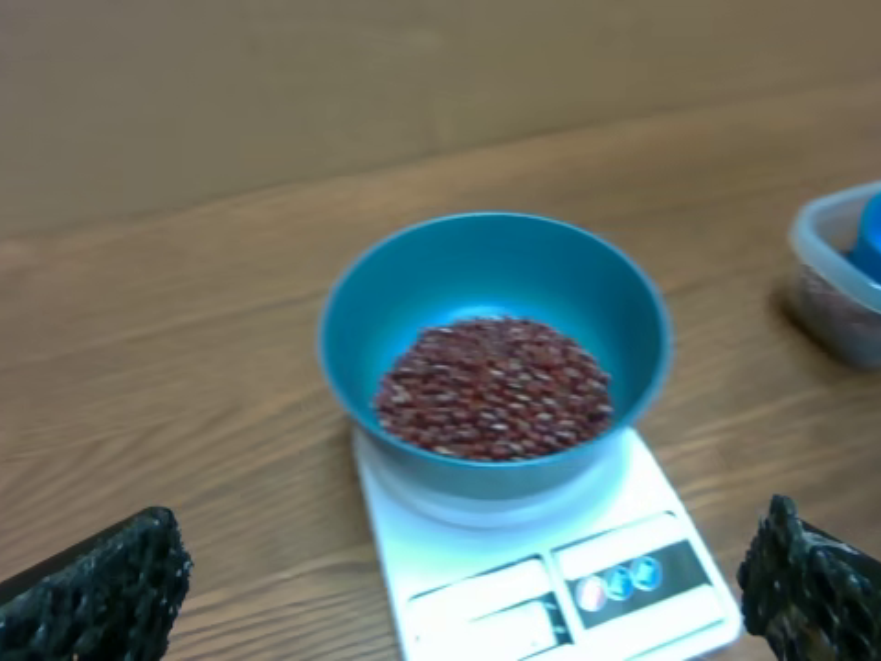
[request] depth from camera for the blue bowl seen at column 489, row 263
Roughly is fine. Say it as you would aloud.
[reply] Fourteen inches
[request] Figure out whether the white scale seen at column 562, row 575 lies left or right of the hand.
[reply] Right
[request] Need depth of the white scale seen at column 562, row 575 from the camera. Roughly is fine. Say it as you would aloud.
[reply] Eleven inches
